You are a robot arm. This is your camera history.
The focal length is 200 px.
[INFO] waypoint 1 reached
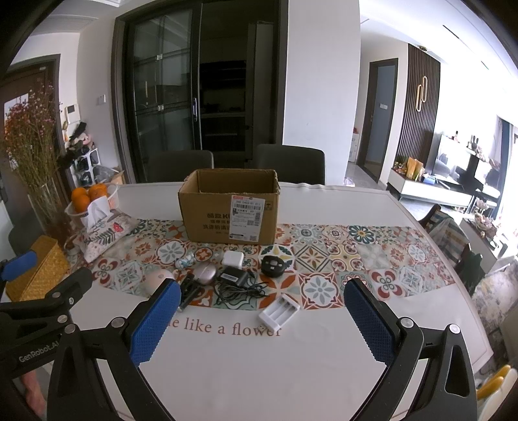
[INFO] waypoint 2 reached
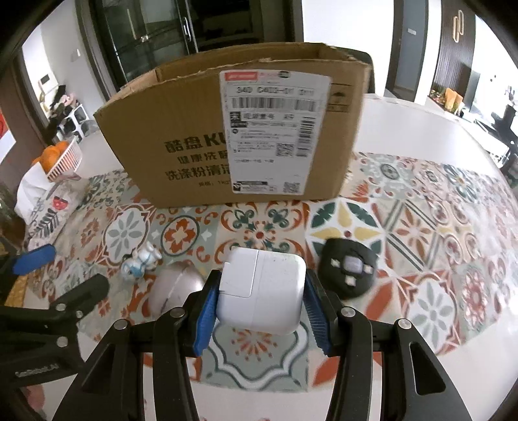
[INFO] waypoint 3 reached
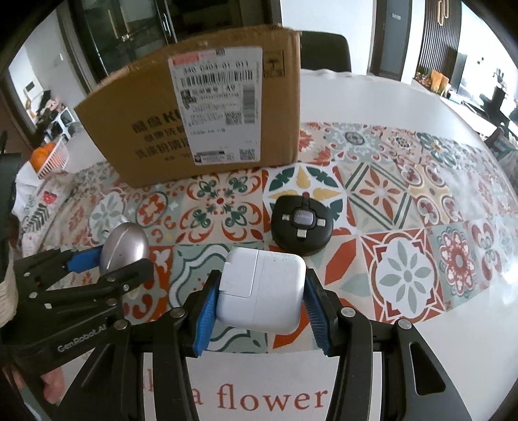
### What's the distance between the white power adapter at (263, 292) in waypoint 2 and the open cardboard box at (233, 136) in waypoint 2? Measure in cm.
11.8 cm

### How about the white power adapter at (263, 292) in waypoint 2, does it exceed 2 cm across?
yes

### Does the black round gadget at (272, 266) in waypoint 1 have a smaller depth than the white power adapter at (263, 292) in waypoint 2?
no

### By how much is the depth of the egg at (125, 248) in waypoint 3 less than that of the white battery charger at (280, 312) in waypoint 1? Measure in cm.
23.0 cm

